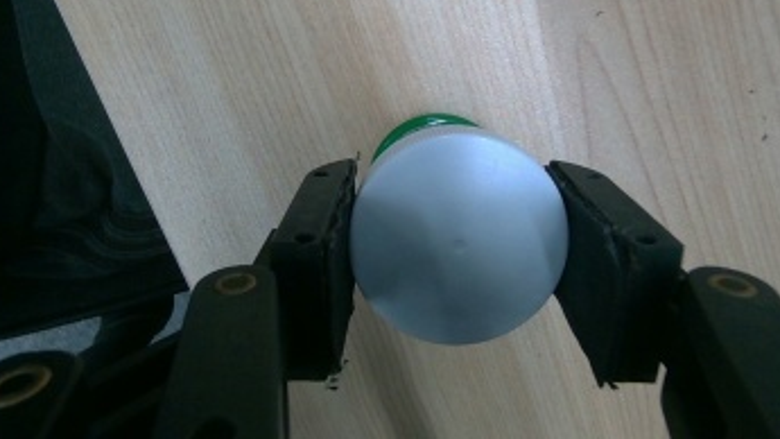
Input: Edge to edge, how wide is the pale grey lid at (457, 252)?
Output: 3.7 cm
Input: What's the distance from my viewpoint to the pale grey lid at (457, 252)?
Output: 8.1 cm
